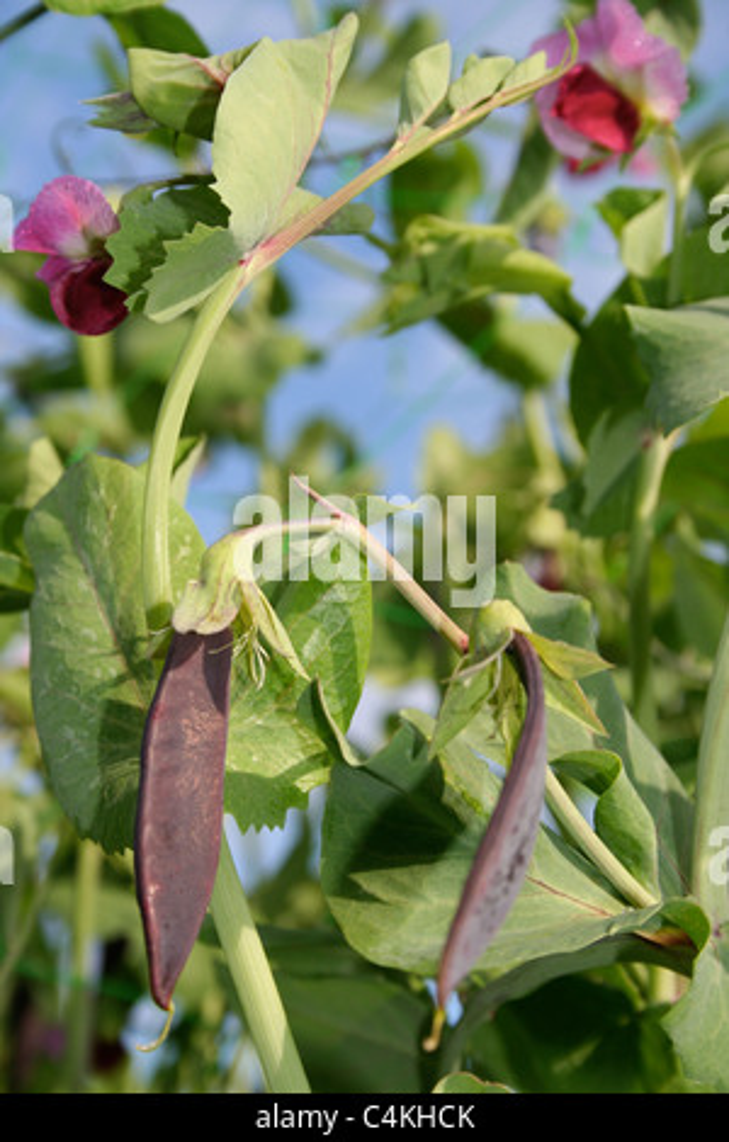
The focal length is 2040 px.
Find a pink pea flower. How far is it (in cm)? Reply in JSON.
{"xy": [74, 253], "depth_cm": 43.3}
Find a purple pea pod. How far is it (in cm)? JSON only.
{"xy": [499, 841], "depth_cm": 33.0}
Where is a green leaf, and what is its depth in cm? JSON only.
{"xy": [93, 642], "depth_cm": 42.8}
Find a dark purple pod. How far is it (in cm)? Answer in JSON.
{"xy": [183, 800], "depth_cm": 35.3}
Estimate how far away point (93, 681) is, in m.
0.424
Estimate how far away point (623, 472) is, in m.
0.593
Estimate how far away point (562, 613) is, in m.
0.453
